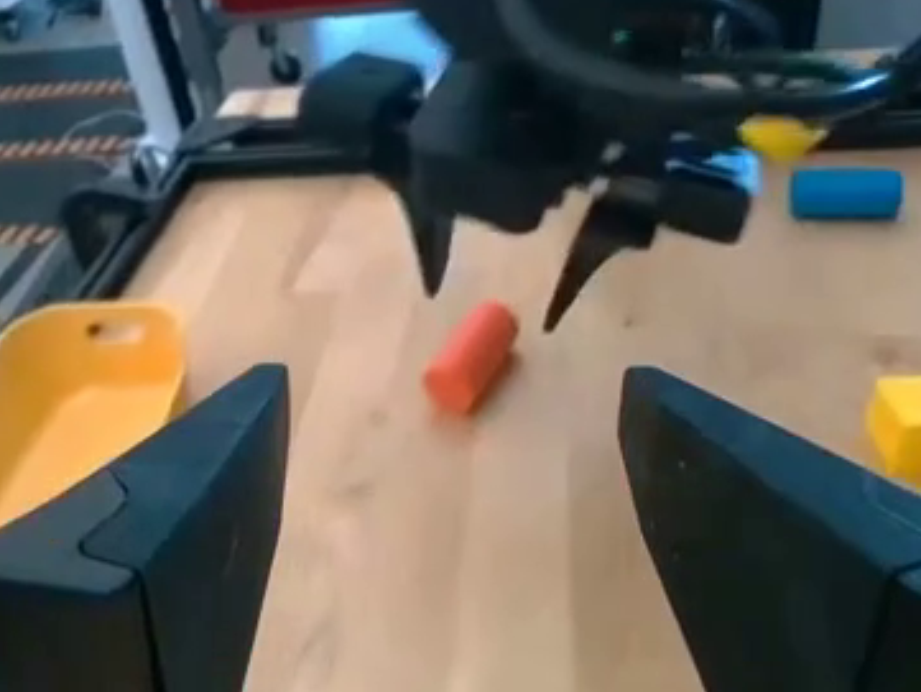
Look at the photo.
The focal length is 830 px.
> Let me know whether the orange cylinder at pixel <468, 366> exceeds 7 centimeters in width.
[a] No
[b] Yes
[a] No
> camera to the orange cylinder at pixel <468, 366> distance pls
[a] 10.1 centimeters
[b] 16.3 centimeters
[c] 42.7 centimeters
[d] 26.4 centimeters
[c] 42.7 centimeters
